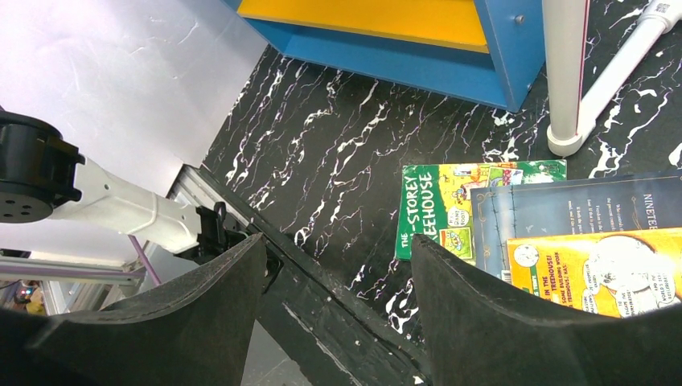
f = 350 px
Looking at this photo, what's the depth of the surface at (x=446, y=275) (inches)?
3.9

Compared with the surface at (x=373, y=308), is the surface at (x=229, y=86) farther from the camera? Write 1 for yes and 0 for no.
1

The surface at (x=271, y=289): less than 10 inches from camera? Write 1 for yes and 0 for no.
0

